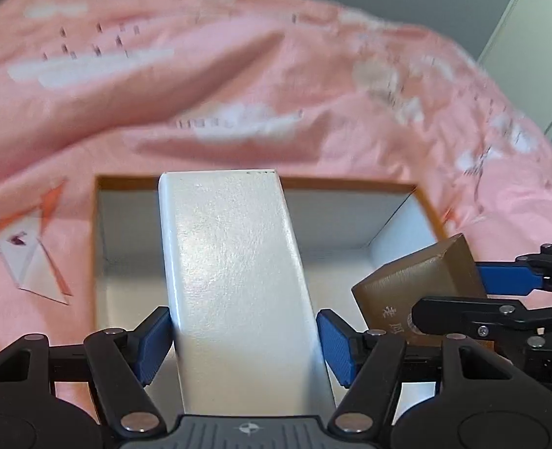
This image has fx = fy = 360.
<question>Guess how far the point at <10, 188> is from the lens.
[A] 286mm
[B] 515mm</question>
<answer>[A] 286mm</answer>
<question>At what distance from the camera does the pink bedspread at <198, 73> appear?
[A] 435mm
[B] 250mm</question>
<answer>[A] 435mm</answer>
<question>How far back from the point at <404, 354> is the point at <460, 176> along the optical axis?
[A] 538mm
[B] 252mm</question>
<answer>[A] 538mm</answer>
